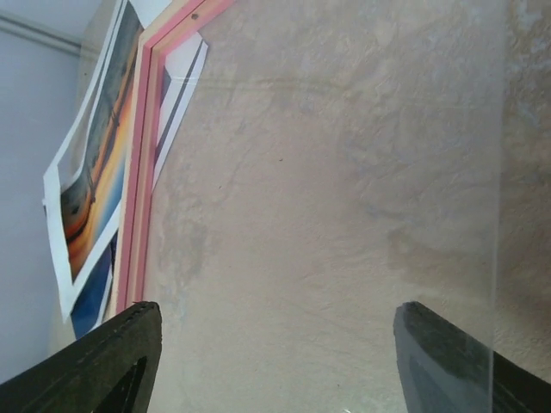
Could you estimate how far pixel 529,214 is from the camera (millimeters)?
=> 97 millimeters
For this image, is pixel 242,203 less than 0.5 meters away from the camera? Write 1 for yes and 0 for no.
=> 1
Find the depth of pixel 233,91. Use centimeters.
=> 22.4 centimeters
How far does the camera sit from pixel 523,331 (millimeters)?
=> 95 millimeters
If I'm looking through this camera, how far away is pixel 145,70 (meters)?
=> 0.313 meters
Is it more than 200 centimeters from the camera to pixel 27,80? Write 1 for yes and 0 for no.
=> 0
